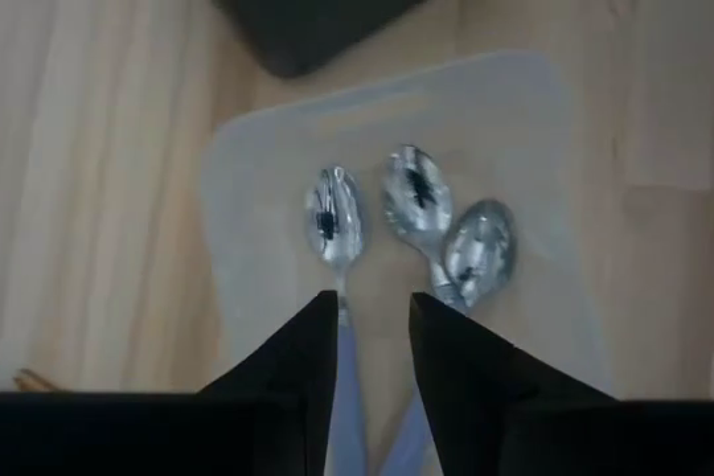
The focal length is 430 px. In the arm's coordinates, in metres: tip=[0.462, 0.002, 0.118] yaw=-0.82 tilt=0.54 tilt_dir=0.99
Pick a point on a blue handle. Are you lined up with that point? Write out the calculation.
Blue handle: pixel (348, 410)
Spot straight below the gripper: (393, 317)
Error right in the picture ~ -0.022 m
Error up in the picture ~ -0.044 m
Picture right, in the arm's axes = (cos(yaw), sin(yaw)) = (cos(-0.82), sin(-0.82)) = (0.682, -0.731)
Picture up, in the arm's axes = (-sin(yaw), cos(yaw)) = (0.731, 0.682)
Move = error right * picture right + error up * picture up = -0.022 * (0.682, -0.731) + (-0.044) * (0.731, 0.682) = (-0.047, -0.014) m
Target = tip + move = (0.462, 0.002) + (-0.047, -0.014) = (0.415, -0.012) m
Length of the move = sqrt((-0.047)**2 + (-0.014)**2) = 0.049 m
Lined up (within 0.02 m)? 0.049 >= 0.02, so no
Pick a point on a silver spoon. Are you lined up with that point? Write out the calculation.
Silver spoon: pixel (333, 206)
Spot straight below the gripper: (393, 317)
Error right in the picture ~ -0.027 m
Error up in the picture ~ 0.054 m
Picture right, in the arm's axes = (cos(yaw), sin(yaw)) = (cos(-0.82), sin(-0.82)) = (0.682, -0.731)
Picture up, in the arm's axes = (-sin(yaw), cos(yaw)) = (0.731, 0.682)
Move = error right * picture right + error up * picture up = -0.027 * (0.682, -0.731) + 0.054 * (0.731, 0.682) = (0.021, 0.057) m
Target = tip + move = (0.462, 0.002) + (0.021, 0.057) = (0.483, 0.059) m
Length of the move = sqrt(0.021**2 + 0.057**2) = 0.061 m
Lined up (within 0.02 m)? 0.061 >= 0.02, so no
